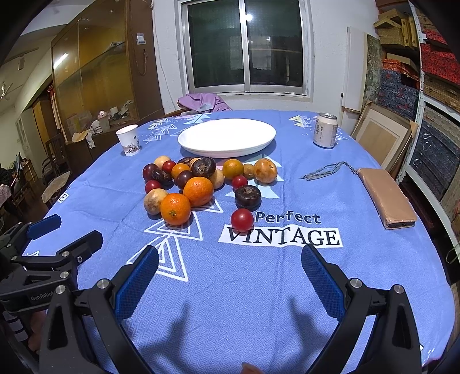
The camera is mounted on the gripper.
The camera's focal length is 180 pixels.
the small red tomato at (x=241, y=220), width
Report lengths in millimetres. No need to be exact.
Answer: 29 mm
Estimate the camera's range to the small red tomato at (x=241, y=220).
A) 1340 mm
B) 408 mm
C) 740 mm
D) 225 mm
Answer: D) 225 mm
